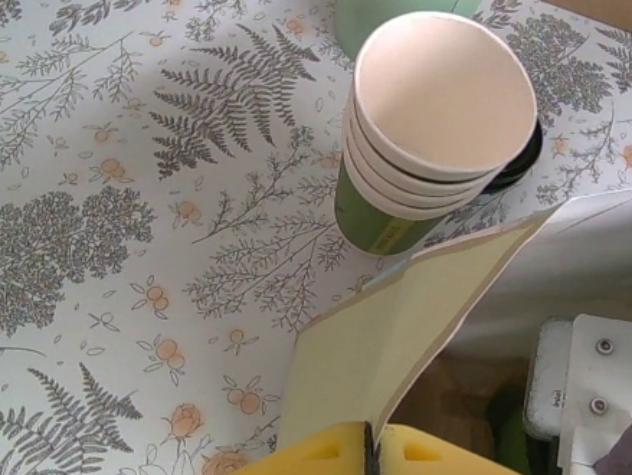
Any fern-printed worktop in view?
yes
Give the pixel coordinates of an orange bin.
There isn't an orange bin in this view.
